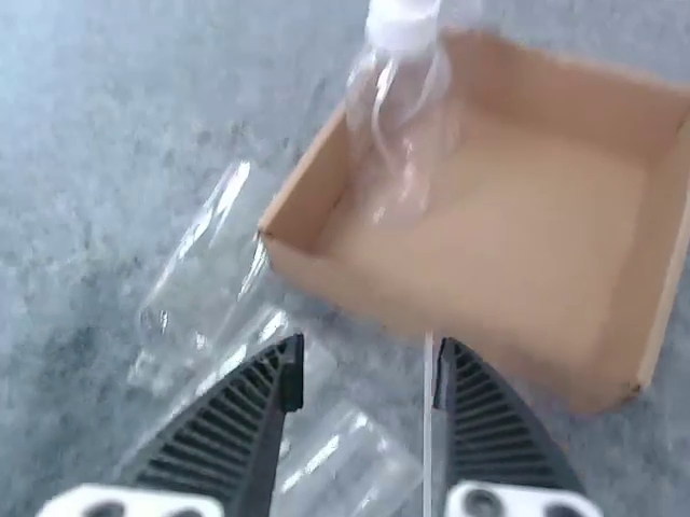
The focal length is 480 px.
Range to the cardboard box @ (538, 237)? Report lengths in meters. 0.250 m
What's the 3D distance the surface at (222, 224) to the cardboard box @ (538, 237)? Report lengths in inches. 6.6 in
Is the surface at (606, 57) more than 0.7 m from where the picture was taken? Nope
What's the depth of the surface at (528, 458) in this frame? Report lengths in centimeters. 8.7 cm
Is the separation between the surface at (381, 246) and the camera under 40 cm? Yep
